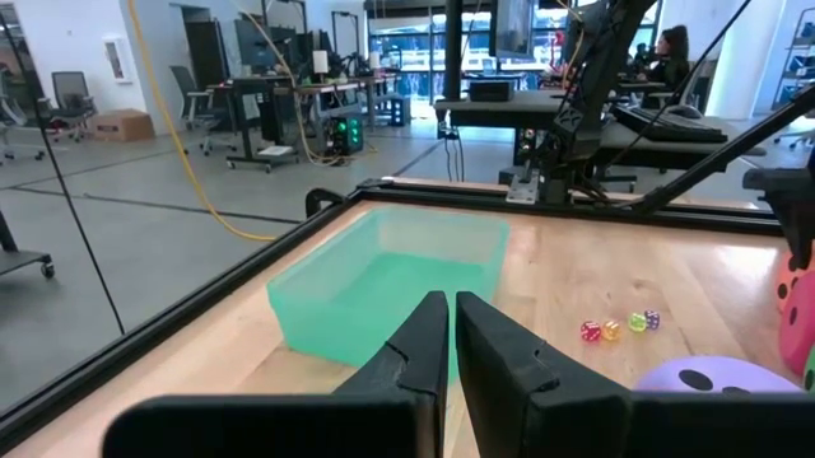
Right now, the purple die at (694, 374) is 8.4 in from the gripper tips.
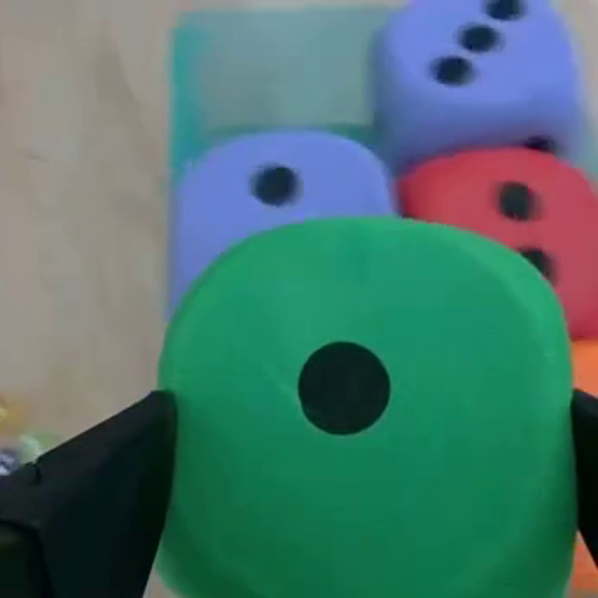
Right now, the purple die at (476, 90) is 6.2 in from the gripper tips.
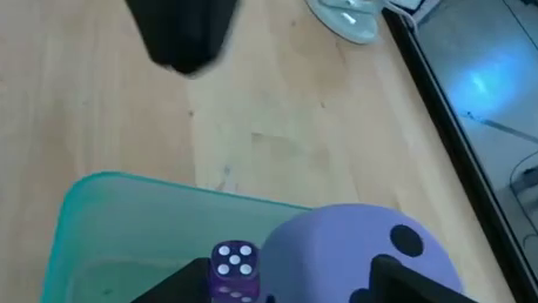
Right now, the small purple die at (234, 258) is 0.7 in from the gripper tips.
